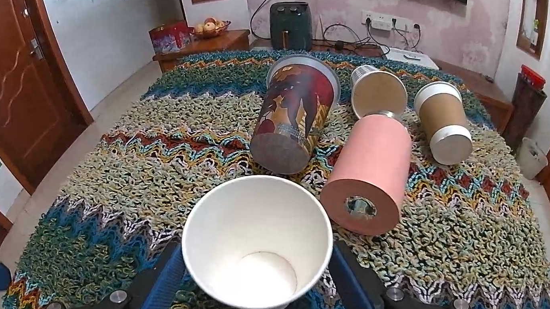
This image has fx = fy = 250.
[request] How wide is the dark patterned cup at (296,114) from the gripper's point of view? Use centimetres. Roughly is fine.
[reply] around 6cm
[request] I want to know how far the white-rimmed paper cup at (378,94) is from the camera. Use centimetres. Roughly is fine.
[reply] around 25cm
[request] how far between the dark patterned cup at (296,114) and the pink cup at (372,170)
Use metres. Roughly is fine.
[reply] around 0.08m
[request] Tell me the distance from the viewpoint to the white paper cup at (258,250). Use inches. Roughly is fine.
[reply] around 6in
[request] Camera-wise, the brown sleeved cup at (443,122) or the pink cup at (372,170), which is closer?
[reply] the pink cup
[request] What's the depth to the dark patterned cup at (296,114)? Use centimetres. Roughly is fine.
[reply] around 21cm
